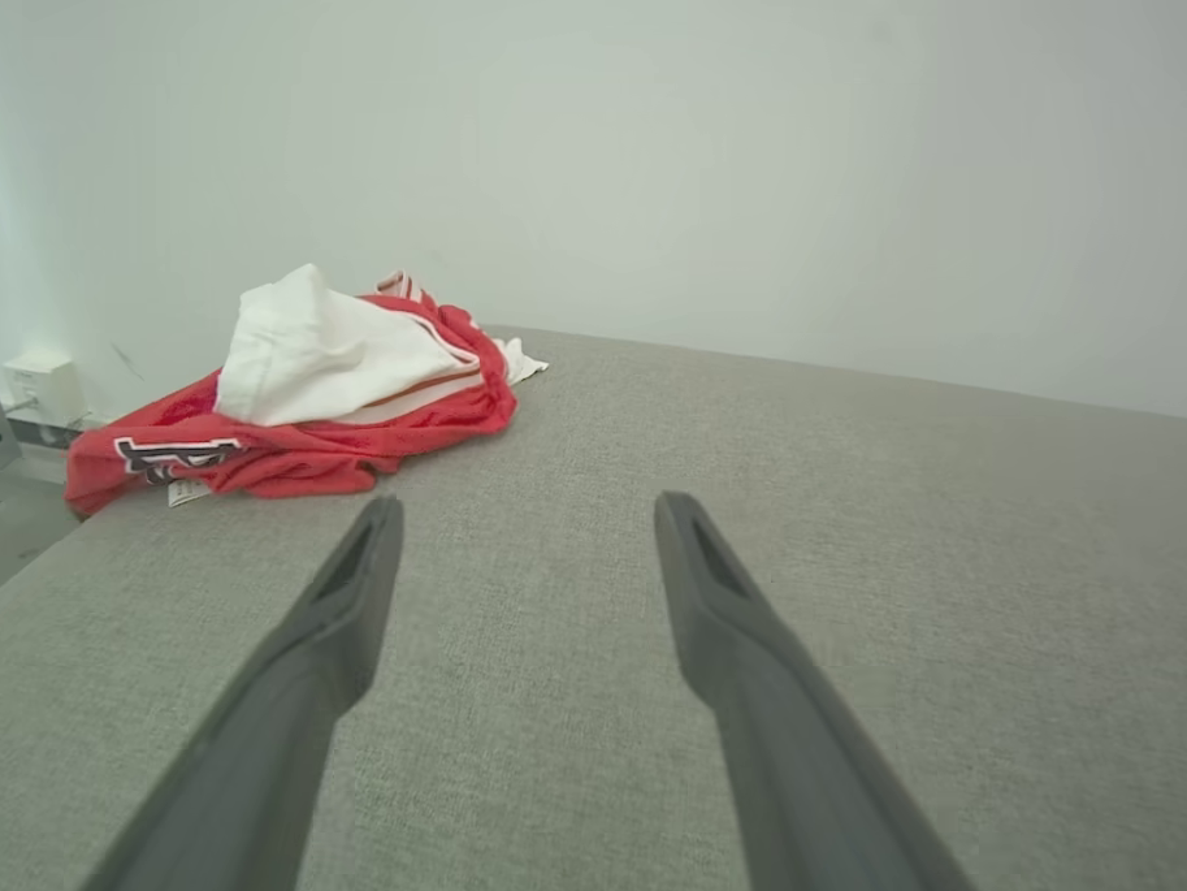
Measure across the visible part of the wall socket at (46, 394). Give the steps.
Real span: about 10.1 cm
Opposite edges: (40, 352), (51, 424)
Apparent span = sqrt((51 - 40)^2 + (424 - 352)^2) = 73 px
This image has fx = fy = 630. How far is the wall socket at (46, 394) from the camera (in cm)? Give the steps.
Distance = focal length * real span / apparent span = 630 * 10.1 / 73 = 87.2 cm
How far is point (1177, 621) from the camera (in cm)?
24.4
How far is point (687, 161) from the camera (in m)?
0.591
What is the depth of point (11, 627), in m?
0.257
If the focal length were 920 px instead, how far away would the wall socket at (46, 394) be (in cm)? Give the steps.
Distance = focal length * real span / apparent span = 920 * 10.1 / 73 = 127.3 cm
